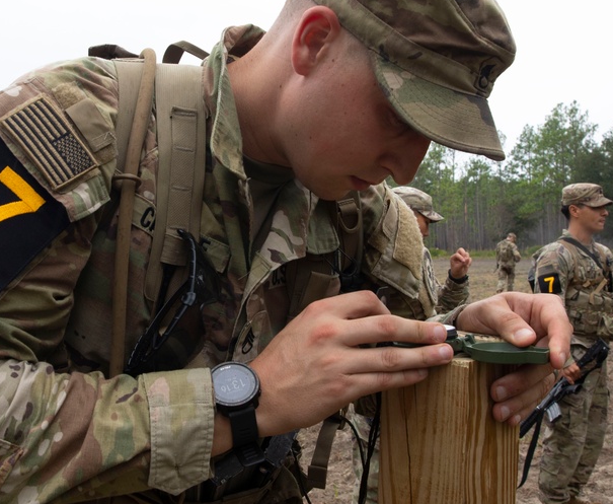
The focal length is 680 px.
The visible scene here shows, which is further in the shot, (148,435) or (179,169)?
(179,169)

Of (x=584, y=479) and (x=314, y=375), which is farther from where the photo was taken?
(x=584, y=479)

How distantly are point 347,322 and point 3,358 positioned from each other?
23.1 inches

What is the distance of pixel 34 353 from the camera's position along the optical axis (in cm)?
131

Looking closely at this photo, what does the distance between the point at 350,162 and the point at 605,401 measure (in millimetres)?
5528

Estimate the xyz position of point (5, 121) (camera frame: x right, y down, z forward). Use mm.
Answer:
(-537, -236, 1244)

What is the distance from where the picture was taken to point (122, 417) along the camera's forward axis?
48.0 inches

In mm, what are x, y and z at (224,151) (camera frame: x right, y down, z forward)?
(-177, -219, 1481)

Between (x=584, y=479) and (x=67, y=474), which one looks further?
(x=584, y=479)

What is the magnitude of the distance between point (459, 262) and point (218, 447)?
18.2 feet

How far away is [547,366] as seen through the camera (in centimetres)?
134

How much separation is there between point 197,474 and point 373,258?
86 centimetres

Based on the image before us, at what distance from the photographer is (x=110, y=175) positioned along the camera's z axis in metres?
1.35

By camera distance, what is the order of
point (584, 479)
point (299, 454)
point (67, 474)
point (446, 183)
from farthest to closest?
1. point (446, 183)
2. point (584, 479)
3. point (299, 454)
4. point (67, 474)

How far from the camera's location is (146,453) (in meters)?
1.22

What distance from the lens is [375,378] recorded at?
1.23m

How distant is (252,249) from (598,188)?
227 inches

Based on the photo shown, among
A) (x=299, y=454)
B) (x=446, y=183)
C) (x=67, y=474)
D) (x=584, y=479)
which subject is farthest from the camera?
(x=446, y=183)

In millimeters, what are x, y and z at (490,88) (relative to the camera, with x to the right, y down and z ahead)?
(409, -362, 1464)

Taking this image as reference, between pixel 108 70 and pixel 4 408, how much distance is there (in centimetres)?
73

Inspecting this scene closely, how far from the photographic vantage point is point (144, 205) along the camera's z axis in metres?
1.45

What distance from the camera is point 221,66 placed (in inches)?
62.3

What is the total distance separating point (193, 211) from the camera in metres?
1.49
